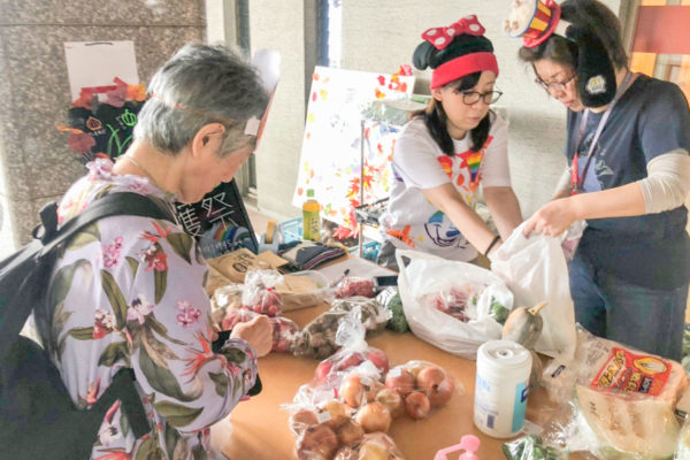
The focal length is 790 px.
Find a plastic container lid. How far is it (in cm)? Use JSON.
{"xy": [504, 354], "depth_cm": 165.4}
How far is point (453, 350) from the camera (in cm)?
196.9
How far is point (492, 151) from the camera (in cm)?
253.5
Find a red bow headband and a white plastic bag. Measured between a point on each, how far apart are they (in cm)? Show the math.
Red bow headband: at (460, 61), depth ≈ 230.4 cm
White plastic bag: at (538, 285), depth ≈ 198.2 cm
Gap in the image plane ≈ 65.1 cm
Depth gap = 230.4 − 198.2 = 32.2 cm
Straight-line distance = √(gap in the image plane² + depth gap²) = √(65.1² + 32.2²) = 72.6 cm
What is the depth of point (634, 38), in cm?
314.7
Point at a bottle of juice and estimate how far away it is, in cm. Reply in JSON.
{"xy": [311, 217], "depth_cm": 278.2}
